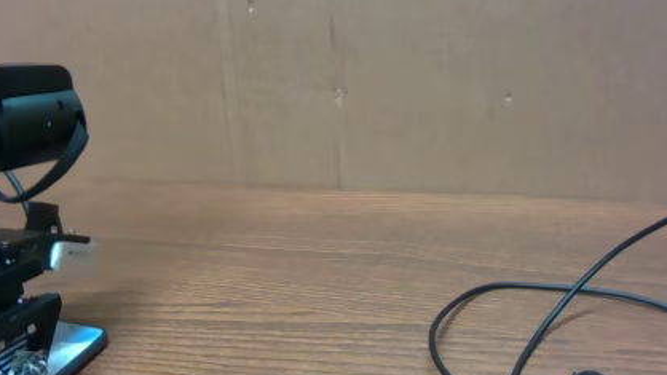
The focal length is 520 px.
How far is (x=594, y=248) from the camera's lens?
48.6cm

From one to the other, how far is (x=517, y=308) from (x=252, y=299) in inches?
8.62

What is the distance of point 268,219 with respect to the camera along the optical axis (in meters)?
0.590

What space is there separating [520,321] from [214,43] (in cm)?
46.6

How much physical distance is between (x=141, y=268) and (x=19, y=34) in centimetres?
42.5

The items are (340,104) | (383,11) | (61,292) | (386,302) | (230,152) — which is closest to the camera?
(386,302)

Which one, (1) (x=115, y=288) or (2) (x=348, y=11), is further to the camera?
(2) (x=348, y=11)

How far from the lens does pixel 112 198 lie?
678mm

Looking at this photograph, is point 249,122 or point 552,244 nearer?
point 552,244

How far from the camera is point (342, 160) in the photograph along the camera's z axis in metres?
0.645

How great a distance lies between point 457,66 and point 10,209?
0.590 meters

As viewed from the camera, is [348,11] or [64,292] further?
[348,11]

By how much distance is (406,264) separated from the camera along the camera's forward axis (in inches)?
19.04

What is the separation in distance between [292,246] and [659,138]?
15.54 inches

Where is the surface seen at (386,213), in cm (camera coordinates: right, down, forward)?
(5.9, 2.9, 58.3)

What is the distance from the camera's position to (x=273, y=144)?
0.662m

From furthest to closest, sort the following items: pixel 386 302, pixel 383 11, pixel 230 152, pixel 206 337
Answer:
pixel 230 152 > pixel 383 11 > pixel 386 302 > pixel 206 337

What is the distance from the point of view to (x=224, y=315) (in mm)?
427

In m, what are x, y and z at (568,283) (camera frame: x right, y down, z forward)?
(0.198, 0.081, 0.438)

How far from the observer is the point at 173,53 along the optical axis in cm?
65.3

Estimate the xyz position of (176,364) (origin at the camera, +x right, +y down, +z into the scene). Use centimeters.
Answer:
(-11.6, 13.1, 37.4)

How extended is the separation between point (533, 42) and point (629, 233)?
0.214 metres

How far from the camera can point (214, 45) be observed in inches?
25.00
